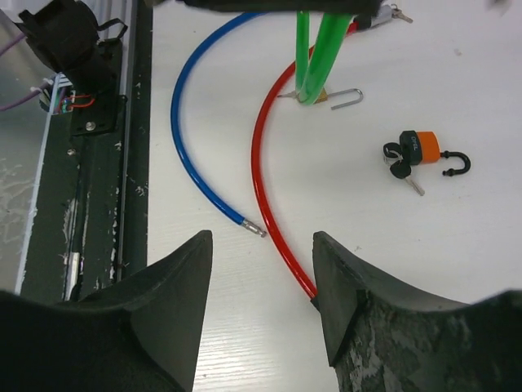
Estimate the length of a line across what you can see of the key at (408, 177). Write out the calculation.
Actual size ≈ 5.4 cm
Endpoints: (394, 163), (424, 193)
Size in the image = √((424 − 394)² + (193 − 163)²) = 42 px
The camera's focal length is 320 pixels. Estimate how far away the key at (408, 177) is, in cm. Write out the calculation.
Depth = focal length × actual size ÷ size in the image = 320 × 5.4 ÷ 42 = 41.1 cm
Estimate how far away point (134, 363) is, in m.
0.064
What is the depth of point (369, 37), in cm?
52.3
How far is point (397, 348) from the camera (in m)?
0.057
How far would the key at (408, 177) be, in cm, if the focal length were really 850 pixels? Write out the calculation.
Depth = focal length × actual size ÷ size in the image = 850 × 5.4 ÷ 42 = 109.3 cm
